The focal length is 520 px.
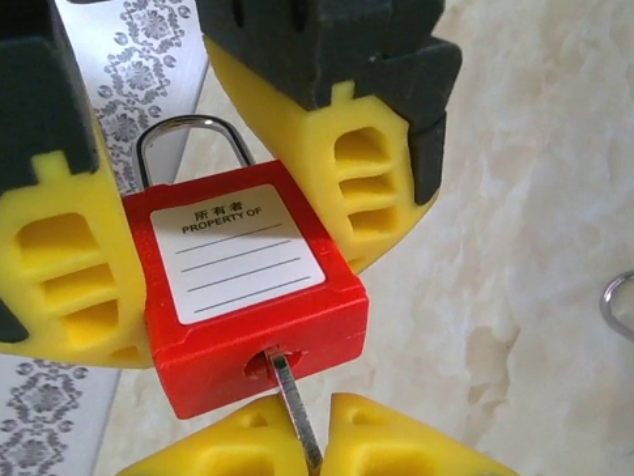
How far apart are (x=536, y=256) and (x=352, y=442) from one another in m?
0.209

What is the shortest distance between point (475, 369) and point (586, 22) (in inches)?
7.32

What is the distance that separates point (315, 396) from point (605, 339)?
18.5 cm

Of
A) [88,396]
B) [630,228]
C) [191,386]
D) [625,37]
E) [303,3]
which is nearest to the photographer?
[303,3]

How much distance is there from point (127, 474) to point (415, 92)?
0.065 meters

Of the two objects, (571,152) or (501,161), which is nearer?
(571,152)

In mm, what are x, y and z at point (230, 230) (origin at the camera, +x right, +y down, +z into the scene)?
(-16, -1, 97)

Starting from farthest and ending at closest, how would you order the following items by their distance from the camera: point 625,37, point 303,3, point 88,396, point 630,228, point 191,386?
1. point 88,396
2. point 625,37
3. point 630,228
4. point 191,386
5. point 303,3

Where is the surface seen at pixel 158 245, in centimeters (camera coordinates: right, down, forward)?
(-2.9, 0.1, 9.4)

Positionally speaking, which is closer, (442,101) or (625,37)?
(442,101)

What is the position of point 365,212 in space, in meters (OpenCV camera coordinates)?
(0.009, -0.005, 0.099)

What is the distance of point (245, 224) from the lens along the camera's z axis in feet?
0.322

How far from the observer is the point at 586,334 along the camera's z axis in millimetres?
228

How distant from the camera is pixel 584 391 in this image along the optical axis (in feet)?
0.731

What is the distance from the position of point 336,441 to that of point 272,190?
4.9cm

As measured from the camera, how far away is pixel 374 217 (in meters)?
0.100

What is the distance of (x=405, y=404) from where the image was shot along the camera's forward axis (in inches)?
11.40

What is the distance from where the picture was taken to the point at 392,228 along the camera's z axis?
0.331 feet

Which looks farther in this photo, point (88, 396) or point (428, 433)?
point (88, 396)

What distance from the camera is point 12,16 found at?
5.2cm

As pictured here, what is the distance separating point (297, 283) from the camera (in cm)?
9.2

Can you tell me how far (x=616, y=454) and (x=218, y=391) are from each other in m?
0.192

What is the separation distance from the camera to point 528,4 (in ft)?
0.948
